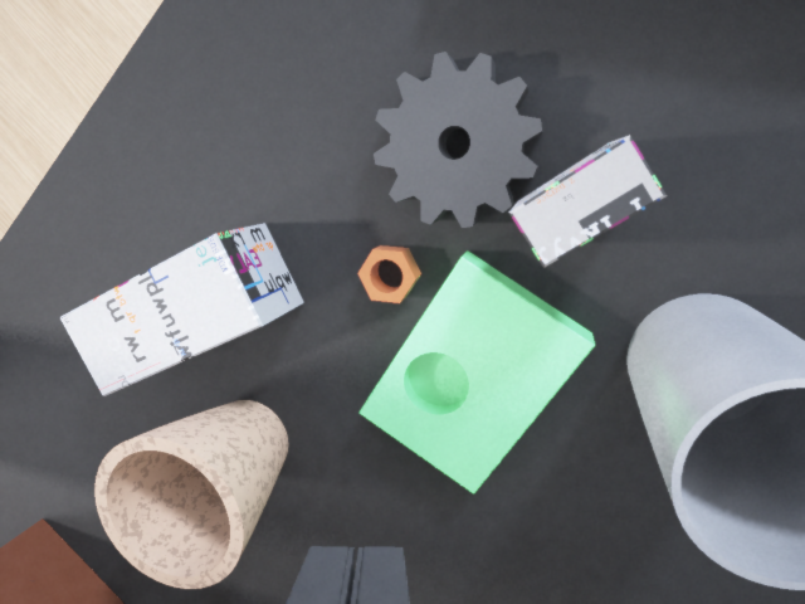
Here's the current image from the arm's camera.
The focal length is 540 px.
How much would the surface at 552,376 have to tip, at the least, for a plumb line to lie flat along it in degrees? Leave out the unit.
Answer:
90
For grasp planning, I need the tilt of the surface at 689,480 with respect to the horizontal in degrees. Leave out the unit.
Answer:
90
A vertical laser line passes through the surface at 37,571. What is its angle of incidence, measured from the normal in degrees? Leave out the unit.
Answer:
90
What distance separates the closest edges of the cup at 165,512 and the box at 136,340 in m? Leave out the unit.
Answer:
0.02
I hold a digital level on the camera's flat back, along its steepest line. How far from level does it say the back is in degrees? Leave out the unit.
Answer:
20
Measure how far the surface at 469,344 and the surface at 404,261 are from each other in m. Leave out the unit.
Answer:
0.04
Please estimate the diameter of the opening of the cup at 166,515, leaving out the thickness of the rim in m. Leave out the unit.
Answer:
0.05
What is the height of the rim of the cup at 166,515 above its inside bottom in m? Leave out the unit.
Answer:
0.05
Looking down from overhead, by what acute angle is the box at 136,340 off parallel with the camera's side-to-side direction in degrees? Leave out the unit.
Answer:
26
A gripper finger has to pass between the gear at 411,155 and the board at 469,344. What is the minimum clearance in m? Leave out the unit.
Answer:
0.01
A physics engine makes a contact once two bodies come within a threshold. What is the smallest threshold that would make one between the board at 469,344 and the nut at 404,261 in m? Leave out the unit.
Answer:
0.01
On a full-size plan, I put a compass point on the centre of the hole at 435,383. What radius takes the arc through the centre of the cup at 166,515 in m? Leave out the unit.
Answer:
0.10
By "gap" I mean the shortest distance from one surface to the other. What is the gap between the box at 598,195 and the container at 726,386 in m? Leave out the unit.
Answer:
0.04
